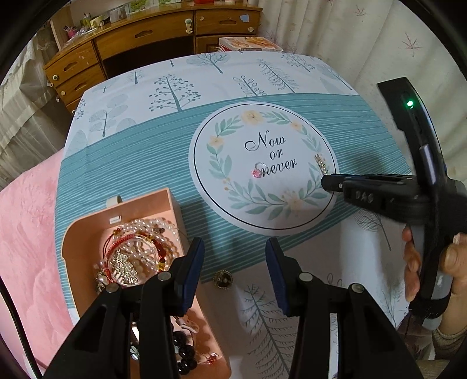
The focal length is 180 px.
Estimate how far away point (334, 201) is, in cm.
20.3
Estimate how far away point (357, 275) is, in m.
0.170
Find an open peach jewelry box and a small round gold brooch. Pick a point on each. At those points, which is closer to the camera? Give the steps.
Open peach jewelry box: at (88, 233), depth ≈ 14.1 cm
Small round gold brooch: at (222, 279), depth ≈ 16.2 cm
Comparison: 14.1 < 16.2
Answer: open peach jewelry box
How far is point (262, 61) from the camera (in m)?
0.317
